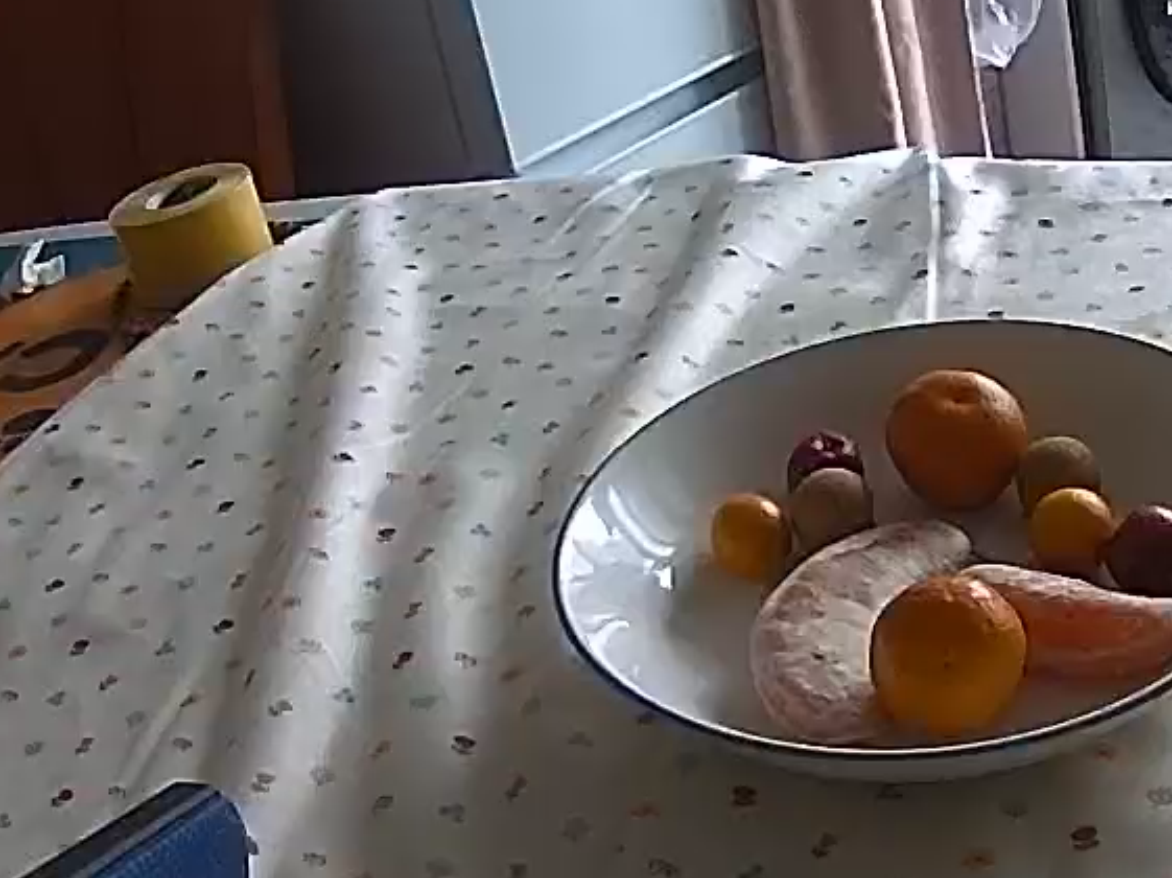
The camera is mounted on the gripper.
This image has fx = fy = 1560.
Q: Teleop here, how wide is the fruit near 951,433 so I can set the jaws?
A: approximately 4.2cm
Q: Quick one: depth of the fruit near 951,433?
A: approximately 46.3cm
